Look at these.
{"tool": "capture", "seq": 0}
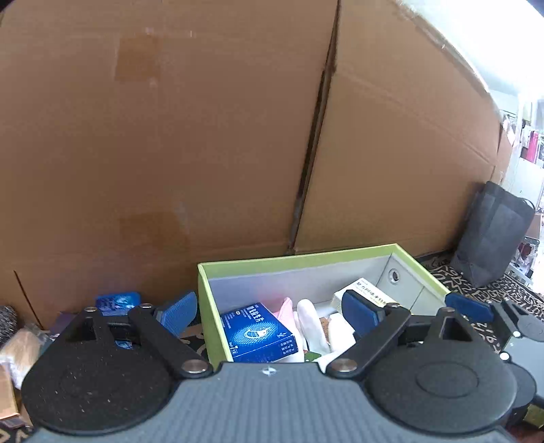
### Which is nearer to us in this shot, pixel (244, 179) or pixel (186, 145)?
Pixel (186, 145).

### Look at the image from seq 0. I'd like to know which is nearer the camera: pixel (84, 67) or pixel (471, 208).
Pixel (84, 67).

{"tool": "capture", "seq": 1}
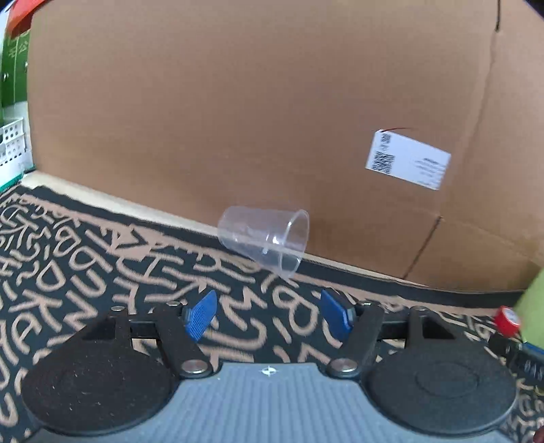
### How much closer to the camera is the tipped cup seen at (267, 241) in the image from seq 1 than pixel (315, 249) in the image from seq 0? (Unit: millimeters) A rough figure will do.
106 mm.

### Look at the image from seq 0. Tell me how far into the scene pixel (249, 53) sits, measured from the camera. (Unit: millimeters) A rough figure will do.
195 mm.

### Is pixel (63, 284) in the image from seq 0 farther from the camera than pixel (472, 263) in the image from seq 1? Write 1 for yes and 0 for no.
0

